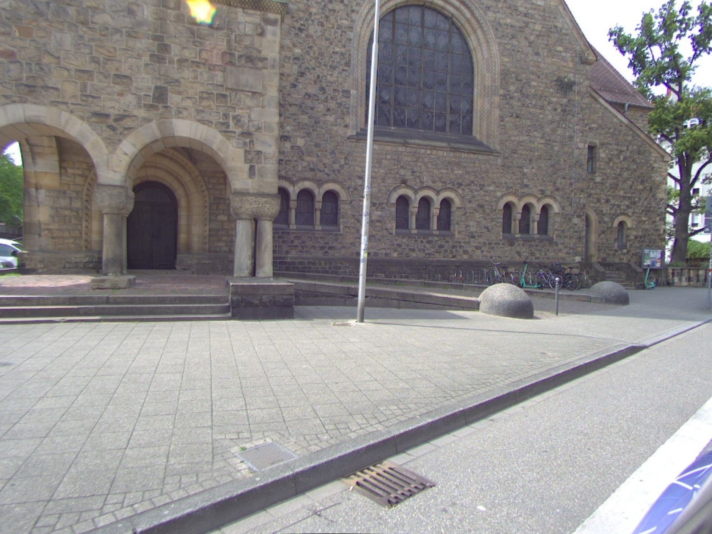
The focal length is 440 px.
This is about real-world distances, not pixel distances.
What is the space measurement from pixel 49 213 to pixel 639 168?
2708 centimetres

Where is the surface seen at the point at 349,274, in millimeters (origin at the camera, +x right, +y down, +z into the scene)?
(-241, 275, 16013)

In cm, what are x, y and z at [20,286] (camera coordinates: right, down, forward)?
(-671, 38, 847)

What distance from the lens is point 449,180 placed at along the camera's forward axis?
19.4m

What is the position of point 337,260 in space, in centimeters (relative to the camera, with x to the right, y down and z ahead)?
(-77, -25, 1780)

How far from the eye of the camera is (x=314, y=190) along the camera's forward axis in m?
17.6

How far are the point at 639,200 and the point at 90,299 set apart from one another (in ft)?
85.3

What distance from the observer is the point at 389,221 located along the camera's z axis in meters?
18.6

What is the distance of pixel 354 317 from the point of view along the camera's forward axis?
8.86 m

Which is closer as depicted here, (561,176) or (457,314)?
(457,314)

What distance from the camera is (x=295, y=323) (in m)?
7.87

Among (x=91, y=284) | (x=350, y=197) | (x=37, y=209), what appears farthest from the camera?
(x=350, y=197)

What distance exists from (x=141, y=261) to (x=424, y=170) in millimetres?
11784

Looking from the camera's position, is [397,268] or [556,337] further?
[397,268]

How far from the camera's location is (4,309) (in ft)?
23.6

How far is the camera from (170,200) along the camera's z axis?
15172 mm

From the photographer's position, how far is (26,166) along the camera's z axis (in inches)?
504

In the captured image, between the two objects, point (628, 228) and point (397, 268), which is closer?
point (397, 268)

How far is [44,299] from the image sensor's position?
299 inches

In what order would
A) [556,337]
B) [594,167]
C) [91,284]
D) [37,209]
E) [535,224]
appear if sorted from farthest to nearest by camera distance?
[594,167], [535,224], [37,209], [91,284], [556,337]

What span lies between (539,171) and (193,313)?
58.6 feet

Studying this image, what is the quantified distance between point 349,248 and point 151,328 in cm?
1167

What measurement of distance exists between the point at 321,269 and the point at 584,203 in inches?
526
